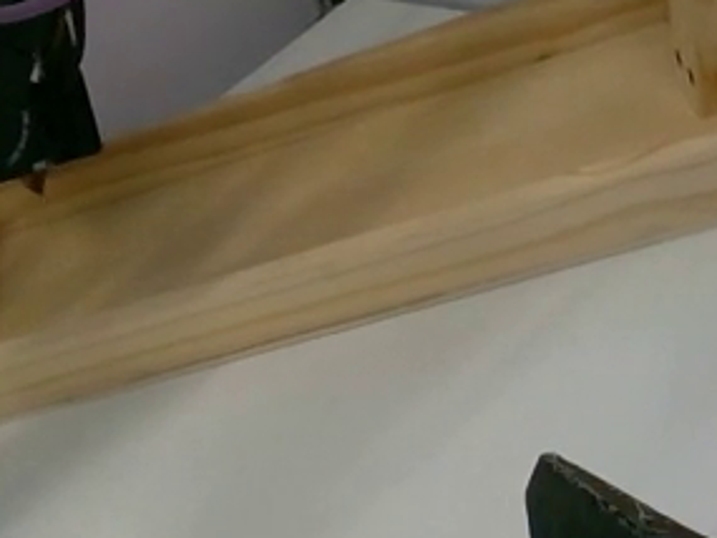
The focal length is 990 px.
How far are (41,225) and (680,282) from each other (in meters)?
0.496

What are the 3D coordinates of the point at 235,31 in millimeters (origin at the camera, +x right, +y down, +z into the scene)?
(-119, -226, 953)

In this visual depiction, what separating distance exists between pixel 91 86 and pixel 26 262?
196 mm

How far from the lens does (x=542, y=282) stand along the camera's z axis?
57.0 cm

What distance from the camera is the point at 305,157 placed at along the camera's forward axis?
74.0 centimetres

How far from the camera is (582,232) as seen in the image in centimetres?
56.0

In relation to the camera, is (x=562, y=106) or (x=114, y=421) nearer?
(x=114, y=421)

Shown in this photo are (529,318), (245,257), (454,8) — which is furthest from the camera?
(454,8)

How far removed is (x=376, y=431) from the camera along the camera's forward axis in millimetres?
520

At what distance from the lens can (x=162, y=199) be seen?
76.0 cm

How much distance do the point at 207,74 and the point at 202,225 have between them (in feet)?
0.914

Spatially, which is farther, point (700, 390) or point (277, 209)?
point (277, 209)

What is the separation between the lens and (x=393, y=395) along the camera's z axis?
536mm

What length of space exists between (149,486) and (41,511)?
6.9cm

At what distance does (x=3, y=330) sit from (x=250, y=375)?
0.222 m

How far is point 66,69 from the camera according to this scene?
56.9cm

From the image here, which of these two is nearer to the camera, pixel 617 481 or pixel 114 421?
pixel 617 481

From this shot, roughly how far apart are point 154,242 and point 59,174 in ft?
0.383

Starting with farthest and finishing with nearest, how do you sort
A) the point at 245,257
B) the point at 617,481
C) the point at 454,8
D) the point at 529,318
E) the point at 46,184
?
1. the point at 454,8
2. the point at 46,184
3. the point at 245,257
4. the point at 529,318
5. the point at 617,481

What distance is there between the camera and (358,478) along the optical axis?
1.636 ft

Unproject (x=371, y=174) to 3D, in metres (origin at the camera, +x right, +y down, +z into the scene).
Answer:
(0.007, -0.065, 0.696)

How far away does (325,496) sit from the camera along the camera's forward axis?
0.496 meters

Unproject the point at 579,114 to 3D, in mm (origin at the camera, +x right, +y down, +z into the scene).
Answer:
(143, -100, 673)
